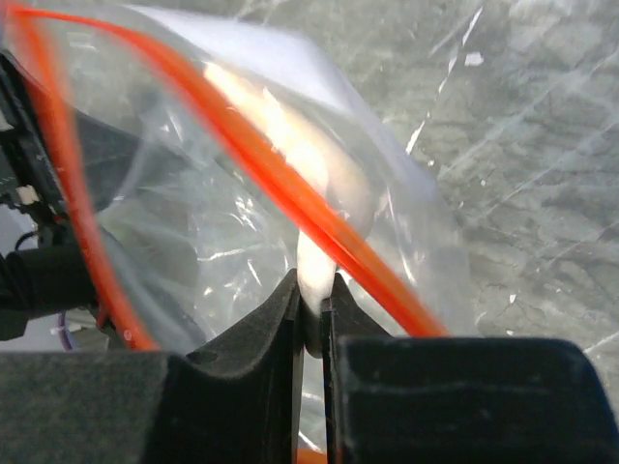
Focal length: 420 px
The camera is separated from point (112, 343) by 0.409 m.
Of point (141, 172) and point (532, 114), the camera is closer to point (532, 114).
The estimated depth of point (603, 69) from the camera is 0.168 m.
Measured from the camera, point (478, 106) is 0.200 m away.
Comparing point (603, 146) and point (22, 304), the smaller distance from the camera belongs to point (603, 146).
